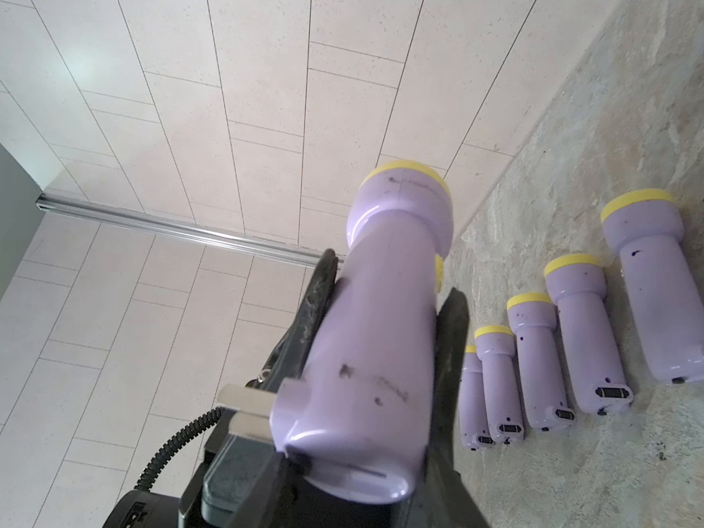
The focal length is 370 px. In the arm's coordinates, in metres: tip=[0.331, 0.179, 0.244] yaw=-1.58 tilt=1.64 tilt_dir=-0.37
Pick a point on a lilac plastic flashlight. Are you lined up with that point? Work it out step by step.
Lilac plastic flashlight: pixel (371, 337)
Going straight down, the gripper lands at: (381, 471)
Error right in the image ~ 0.024 m (measured in the arm's xy plane; from this camera angle, the point appears left of the landing spot)
Error up in the image ~ 0.023 m
Image right, in the arm's axes = (cos(yaw), sin(yaw)) = (cos(-1.58), sin(-1.58)) = (-0.009, -1.000)
Image up, in the arm's axes = (-sin(yaw), cos(yaw)) = (1.000, -0.009)
Move = error right * image right + error up * image up = 0.024 * (-0.009, -1.000) + 0.023 * (1.000, -0.009) = (0.023, -0.024) m
Goal = tip + move = (0.331, 0.179) + (0.023, -0.024) = (0.354, 0.155) m
Length of the move = sqrt(0.023**2 + (-0.024)**2) = 0.033 m
Lined up (within 0.02 m)? 0.033 >= 0.02, so no
